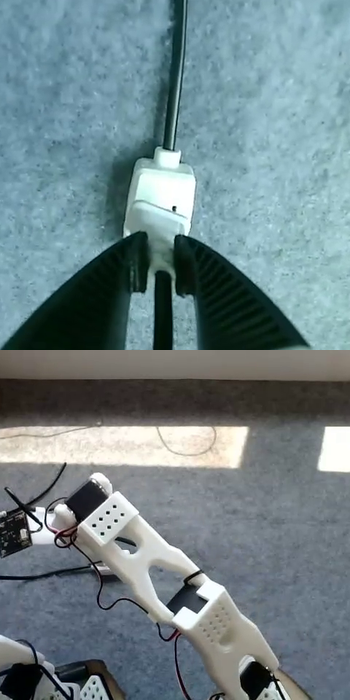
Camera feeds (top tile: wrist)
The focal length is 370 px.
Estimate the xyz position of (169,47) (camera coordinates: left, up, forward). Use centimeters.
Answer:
(0.2, 5.4, 16.1)

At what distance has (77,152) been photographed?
174 mm

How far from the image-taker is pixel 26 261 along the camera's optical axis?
191 millimetres

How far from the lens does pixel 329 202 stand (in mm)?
196

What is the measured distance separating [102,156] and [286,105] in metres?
0.089

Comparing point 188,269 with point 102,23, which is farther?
point 102,23

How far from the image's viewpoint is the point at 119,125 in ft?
0.562

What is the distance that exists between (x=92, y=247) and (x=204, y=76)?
0.101 metres

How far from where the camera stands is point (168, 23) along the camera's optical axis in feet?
0.517

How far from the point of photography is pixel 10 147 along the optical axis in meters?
0.169

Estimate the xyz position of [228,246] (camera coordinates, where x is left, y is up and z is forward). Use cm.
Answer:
(-2.8, -3.8, 19.9)

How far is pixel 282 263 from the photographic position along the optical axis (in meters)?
0.207

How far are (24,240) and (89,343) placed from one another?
116 millimetres

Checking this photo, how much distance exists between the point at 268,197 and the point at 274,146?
0.027 m

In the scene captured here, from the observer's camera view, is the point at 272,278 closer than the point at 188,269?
No

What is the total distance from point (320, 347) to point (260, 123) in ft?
0.502

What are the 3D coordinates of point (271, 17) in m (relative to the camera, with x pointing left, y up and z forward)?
(-0.042, 0.068, 0.160)

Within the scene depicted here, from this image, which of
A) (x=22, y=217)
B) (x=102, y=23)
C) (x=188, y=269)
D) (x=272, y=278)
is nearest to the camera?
(x=188, y=269)

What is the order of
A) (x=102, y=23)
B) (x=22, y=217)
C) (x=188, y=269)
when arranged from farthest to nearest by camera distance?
(x=22, y=217), (x=102, y=23), (x=188, y=269)

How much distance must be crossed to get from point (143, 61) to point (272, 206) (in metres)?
0.097

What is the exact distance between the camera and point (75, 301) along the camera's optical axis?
0.311ft

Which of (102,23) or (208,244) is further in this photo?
(208,244)

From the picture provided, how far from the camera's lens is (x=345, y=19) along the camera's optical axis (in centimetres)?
16.4
